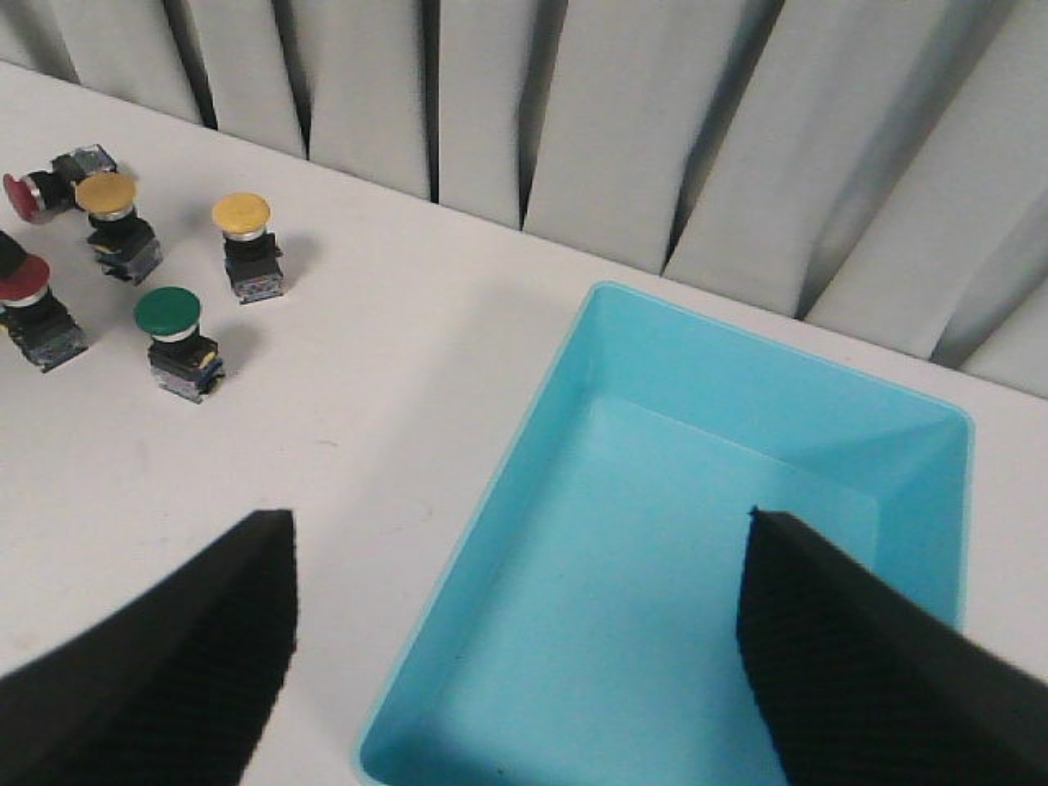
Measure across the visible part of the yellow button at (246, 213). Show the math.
Physical size ≈ 3.8 cm
Edge pixels: (212, 213), (269, 213)
Size in the image = 269 − 212 = 57 px
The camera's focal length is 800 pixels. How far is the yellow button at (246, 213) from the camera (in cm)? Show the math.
Depth = focal length × physical size ÷ size in the image = 800 × 3.8 ÷ 57 = 53.3 cm
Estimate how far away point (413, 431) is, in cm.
55.5
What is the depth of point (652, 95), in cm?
53.8
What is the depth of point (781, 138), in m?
0.524
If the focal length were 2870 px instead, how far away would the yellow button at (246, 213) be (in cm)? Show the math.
Depth = focal length × physical size ÷ size in the image = 2870 × 3.8 ÷ 57 = 191.3 cm
